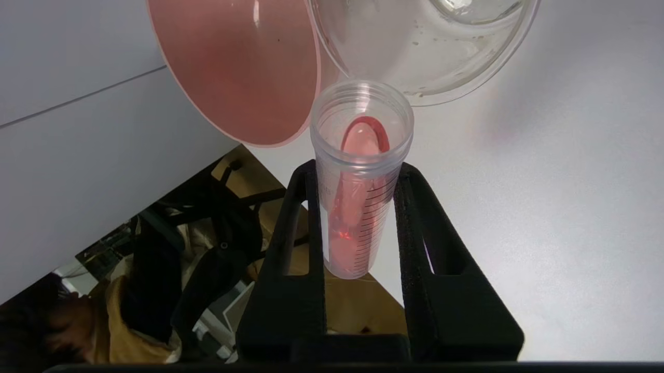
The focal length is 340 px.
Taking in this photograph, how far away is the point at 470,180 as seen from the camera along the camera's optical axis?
25.9 centimetres

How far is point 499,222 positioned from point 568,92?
11.1cm

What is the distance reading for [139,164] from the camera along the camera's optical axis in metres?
0.554

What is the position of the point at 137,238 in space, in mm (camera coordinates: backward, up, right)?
(-1041, -169, -598)

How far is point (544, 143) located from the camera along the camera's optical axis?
0.703 feet

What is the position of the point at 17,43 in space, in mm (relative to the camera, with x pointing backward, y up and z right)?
(-258, 109, -241)

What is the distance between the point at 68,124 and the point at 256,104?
0.238m

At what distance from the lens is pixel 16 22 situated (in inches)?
9.69

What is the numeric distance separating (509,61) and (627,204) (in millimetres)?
116

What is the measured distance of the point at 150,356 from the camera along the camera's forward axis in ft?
3.110

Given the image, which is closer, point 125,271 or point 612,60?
point 612,60

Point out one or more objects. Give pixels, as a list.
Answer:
- tube (358, 206)

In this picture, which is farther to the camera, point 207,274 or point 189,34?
point 207,274

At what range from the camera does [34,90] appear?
29.8 cm

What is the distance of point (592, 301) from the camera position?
25.4cm

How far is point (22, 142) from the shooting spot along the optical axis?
1.081ft

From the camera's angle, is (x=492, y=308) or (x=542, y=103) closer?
(x=492, y=308)

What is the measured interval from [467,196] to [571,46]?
12.5 centimetres
